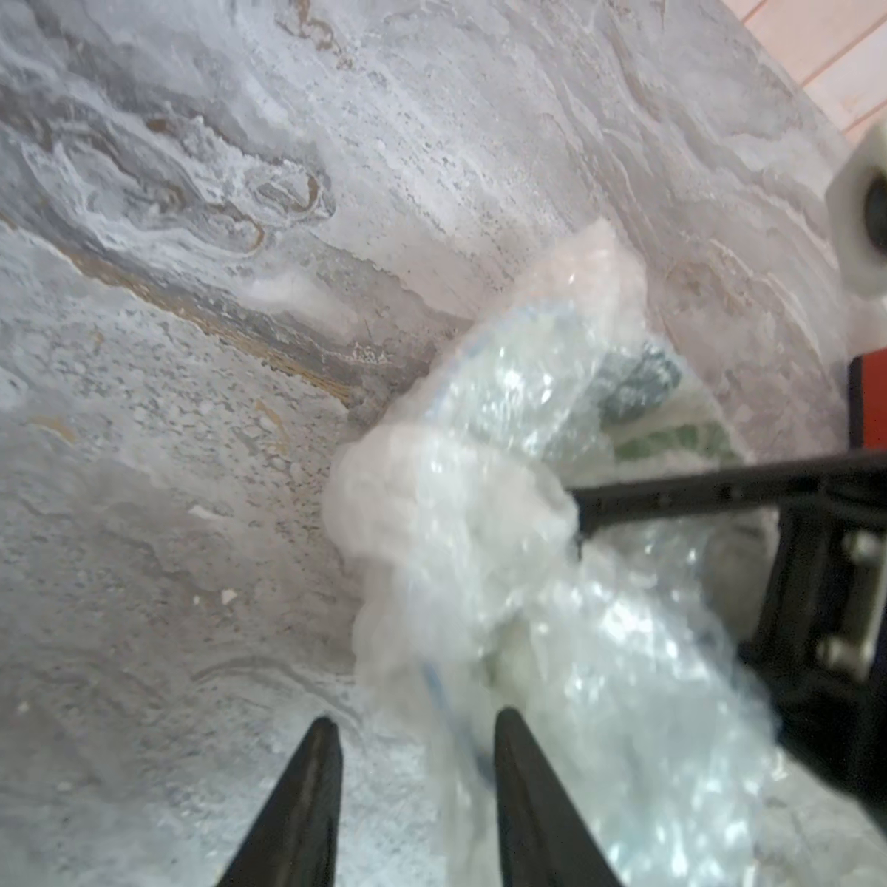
### Gripper needs to face the crinkled bubble wrap at <620, 636>. What's the shift across and up/down? Answer in m. A rough figure will do. Number only. Use signs: + is right and up.
[0.04, 0.01]

